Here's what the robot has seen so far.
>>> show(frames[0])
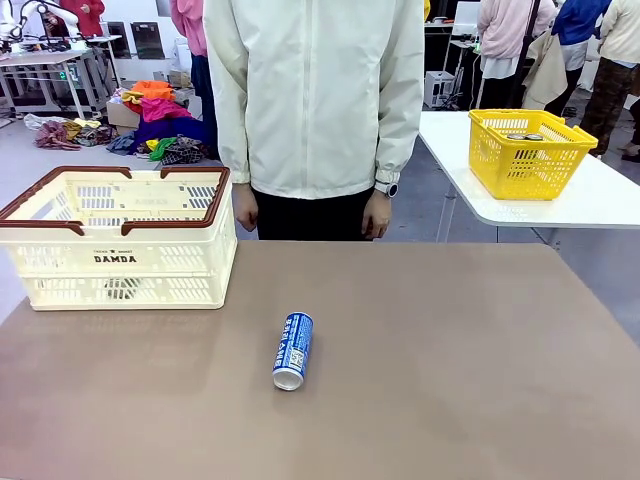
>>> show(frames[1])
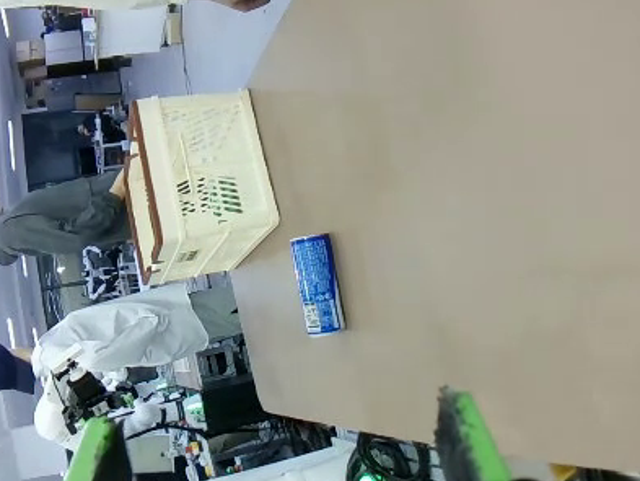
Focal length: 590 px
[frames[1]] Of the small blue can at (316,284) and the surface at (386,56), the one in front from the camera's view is the surface at (386,56).
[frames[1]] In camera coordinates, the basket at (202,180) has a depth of 91.9 cm.
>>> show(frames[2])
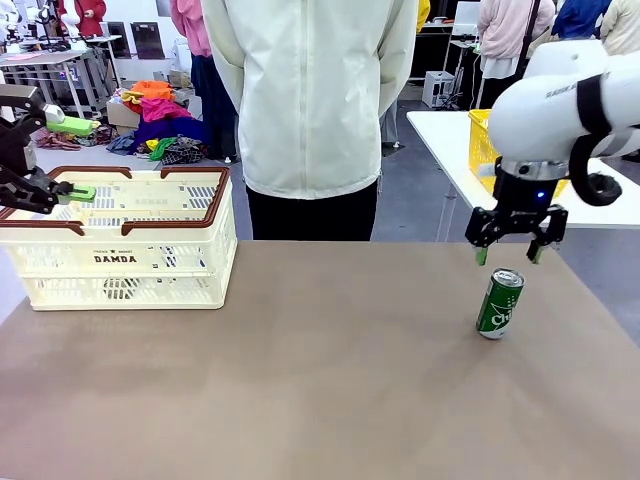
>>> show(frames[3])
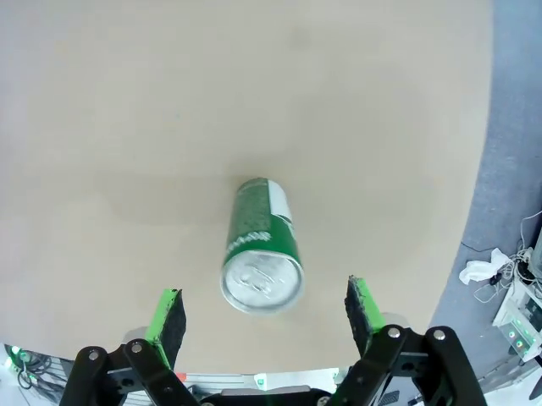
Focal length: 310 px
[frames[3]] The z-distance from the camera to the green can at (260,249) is 17.3 cm.
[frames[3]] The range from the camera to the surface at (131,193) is 29.0 cm.
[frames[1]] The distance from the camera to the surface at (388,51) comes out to 58.0 cm.
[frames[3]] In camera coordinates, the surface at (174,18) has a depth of 22.3 cm.
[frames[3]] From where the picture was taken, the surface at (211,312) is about 35.9 cm away.
